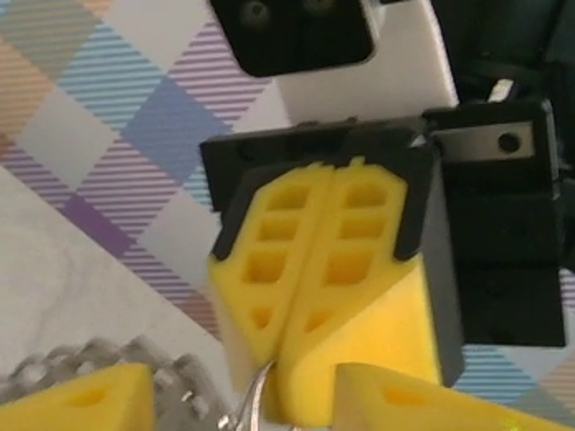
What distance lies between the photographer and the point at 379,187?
156 mm

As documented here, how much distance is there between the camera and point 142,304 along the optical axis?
2.096 ft

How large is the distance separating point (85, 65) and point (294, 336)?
23.74 inches

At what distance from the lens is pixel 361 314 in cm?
12.8

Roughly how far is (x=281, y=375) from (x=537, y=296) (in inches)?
3.55

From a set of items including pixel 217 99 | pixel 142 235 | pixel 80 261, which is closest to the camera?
pixel 80 261

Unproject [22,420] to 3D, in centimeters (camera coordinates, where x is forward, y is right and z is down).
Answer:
(7.4, -3.0, 2.3)

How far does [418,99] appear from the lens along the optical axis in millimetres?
190

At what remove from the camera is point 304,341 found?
0.415 feet

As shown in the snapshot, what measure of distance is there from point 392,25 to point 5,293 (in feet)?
1.466

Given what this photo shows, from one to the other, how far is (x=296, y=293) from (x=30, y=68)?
623 mm

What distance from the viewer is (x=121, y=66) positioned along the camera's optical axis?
2.161ft

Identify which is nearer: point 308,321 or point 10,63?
point 308,321

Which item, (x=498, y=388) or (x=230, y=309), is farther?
(x=498, y=388)

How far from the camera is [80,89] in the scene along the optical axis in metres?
0.672

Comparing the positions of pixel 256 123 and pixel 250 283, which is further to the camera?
pixel 256 123

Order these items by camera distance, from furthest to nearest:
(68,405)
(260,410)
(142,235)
(142,235), (260,410), (68,405)

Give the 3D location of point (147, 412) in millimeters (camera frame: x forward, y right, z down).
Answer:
(91, -19, 27)

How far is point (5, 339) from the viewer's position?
0.490 metres

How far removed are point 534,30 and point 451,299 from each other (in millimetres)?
124

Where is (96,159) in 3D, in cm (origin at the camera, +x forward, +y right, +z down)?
(70.2, -21.1, -6.2)

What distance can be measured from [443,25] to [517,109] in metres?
0.069

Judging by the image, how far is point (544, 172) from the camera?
7.12 inches
